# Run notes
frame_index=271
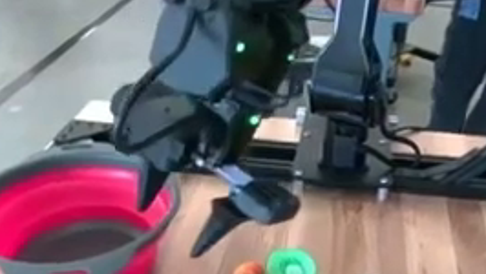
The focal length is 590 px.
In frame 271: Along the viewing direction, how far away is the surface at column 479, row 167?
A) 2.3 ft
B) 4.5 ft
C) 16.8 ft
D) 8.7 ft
A
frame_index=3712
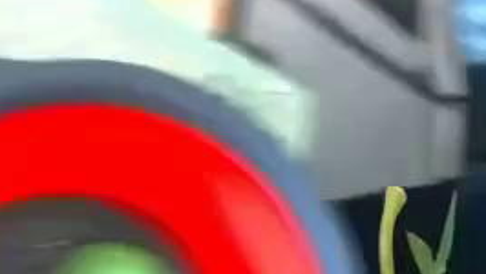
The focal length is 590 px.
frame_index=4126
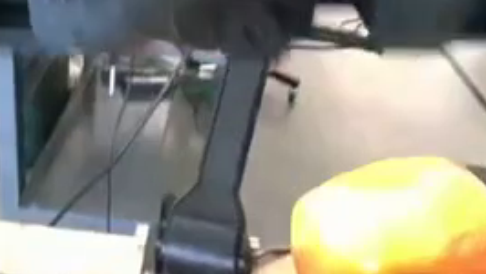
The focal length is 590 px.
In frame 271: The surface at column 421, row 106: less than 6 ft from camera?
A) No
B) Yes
A
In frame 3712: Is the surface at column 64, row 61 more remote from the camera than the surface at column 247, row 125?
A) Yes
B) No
B
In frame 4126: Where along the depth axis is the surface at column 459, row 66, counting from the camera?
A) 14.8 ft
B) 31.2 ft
A
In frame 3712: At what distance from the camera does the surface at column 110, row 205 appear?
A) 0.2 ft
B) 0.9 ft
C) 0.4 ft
B
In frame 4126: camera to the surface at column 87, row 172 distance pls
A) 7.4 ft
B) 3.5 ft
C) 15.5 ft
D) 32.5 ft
A
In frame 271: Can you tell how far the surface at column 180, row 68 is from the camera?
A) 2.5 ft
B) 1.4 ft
B
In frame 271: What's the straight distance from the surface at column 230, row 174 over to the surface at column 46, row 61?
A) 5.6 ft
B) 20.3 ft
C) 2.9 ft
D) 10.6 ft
D
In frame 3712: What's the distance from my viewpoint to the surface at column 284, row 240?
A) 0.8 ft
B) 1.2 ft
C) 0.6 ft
A
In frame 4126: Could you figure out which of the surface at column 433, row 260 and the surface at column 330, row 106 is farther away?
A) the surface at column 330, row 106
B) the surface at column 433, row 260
A
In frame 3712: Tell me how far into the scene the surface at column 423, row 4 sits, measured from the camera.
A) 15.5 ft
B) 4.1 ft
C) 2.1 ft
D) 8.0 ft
D
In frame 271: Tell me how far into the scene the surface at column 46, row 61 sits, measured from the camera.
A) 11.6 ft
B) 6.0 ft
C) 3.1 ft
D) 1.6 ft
A
